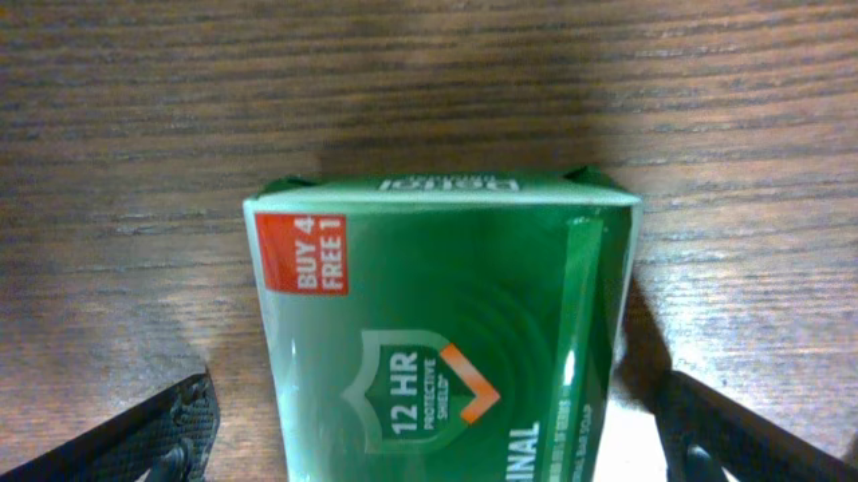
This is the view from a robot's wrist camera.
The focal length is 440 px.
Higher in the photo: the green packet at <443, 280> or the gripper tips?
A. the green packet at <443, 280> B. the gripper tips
A
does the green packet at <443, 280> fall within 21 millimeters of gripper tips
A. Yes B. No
B
